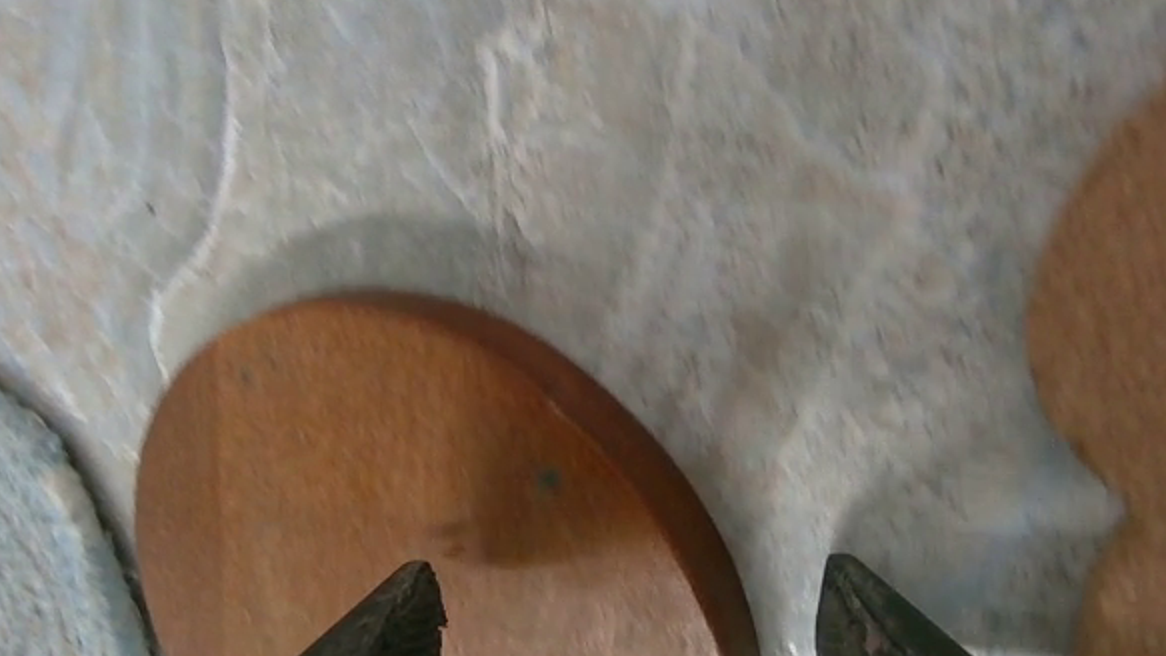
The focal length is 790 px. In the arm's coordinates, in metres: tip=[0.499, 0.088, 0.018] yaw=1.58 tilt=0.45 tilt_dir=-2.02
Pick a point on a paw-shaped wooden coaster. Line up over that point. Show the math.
Paw-shaped wooden coaster: at (1147, 435)
Where the gripper would land: (630, 601)
Offset right in the image: about 0.050 m
Offset up in the image: about 0.028 m
Image right, in the arm's axes = (cos(yaw), sin(yaw)) = (cos(1.58), sin(1.58)) = (-0.009, 1.000)
Image up, in the arm's axes = (-sin(yaw), cos(yaw)) = (-1.000, -0.009)
Move = offset right * image right + offset up * image up = 0.050 * (-0.009, 1.000) + 0.028 * (-1.000, -0.009) = (-0.028, 0.050) m
Target = tip + move = (0.499, 0.088) + (-0.028, 0.050) = (0.471, 0.138) m
Distance to move = sqrt((-0.028)^2 + 0.050^2) = 0.057 m
Lined up already (within 0.02 m)? 0.057 >= 0.02, so no
